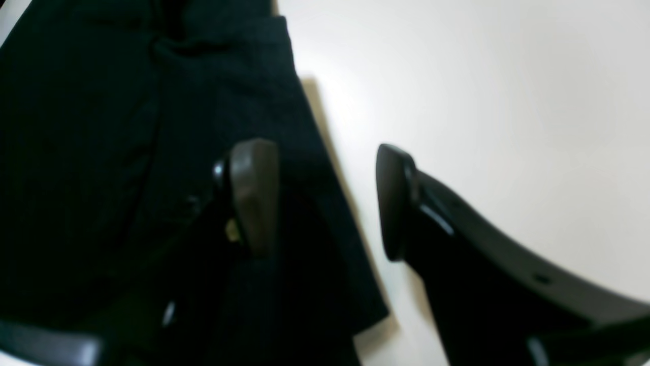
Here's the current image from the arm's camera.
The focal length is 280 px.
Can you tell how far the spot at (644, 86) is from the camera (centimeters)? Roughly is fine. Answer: The spot at (644, 86) sits about 13 centimeters away.
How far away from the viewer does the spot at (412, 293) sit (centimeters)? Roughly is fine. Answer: 13 centimeters from the camera.
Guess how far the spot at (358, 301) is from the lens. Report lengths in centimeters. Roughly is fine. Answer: About 13 centimeters from the camera.
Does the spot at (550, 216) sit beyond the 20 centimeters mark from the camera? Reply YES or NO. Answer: NO
